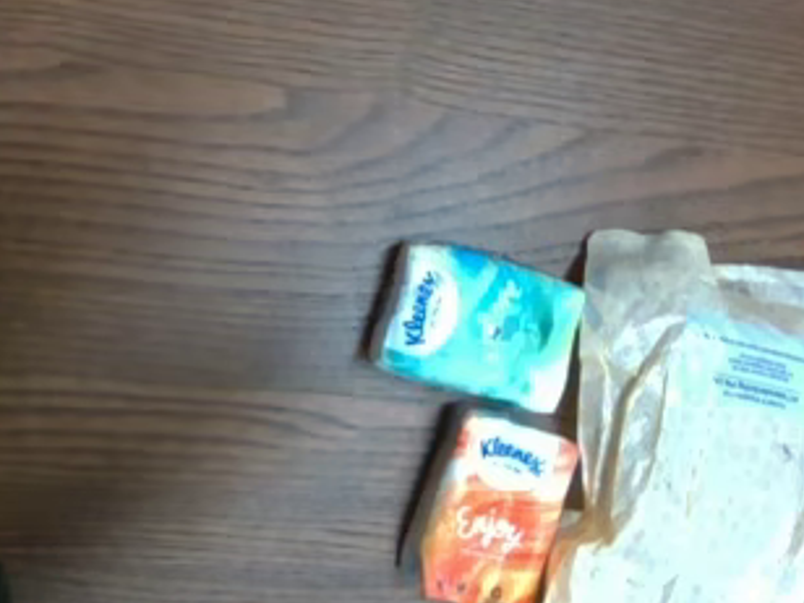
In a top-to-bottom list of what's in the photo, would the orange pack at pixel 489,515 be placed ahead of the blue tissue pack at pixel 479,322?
No

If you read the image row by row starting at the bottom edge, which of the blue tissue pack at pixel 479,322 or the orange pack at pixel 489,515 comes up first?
The orange pack

